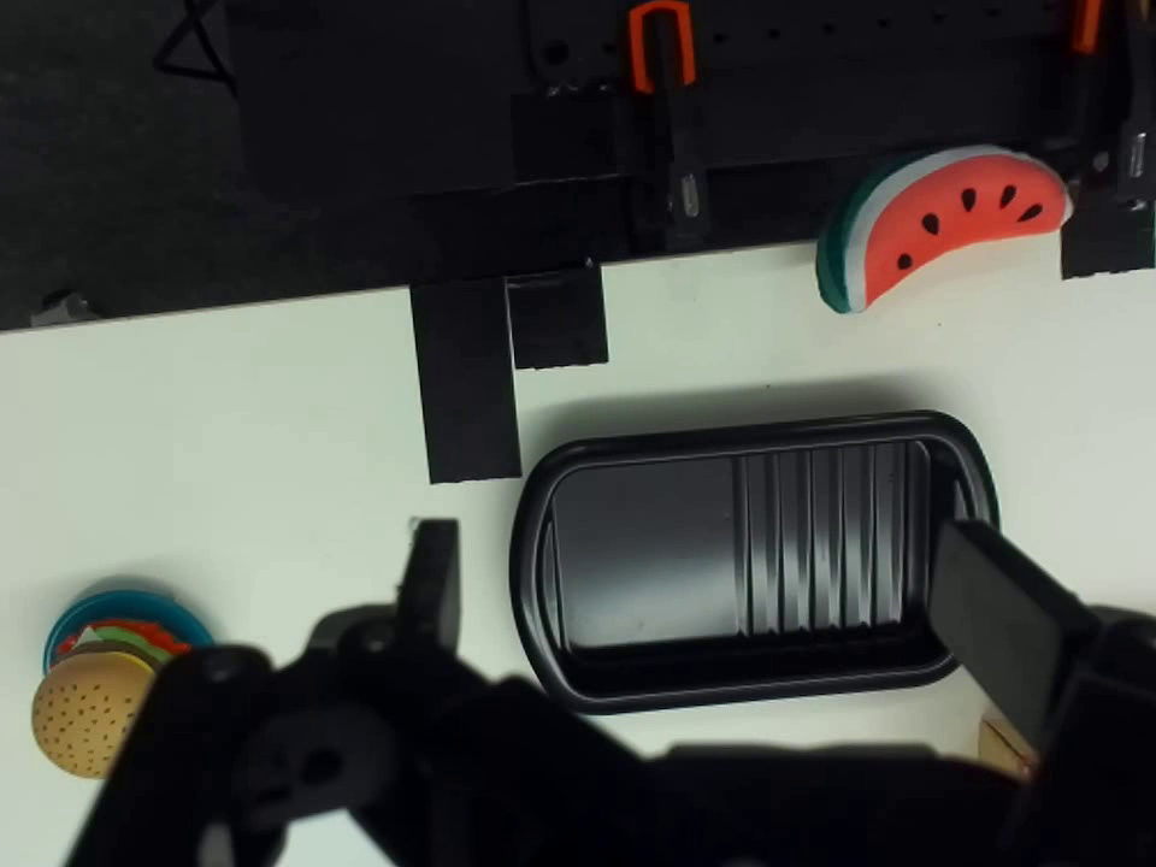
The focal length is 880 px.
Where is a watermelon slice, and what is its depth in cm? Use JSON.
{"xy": [966, 223], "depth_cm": 41.4}
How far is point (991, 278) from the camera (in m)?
0.461
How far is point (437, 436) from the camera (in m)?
0.475
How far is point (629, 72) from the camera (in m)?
0.417
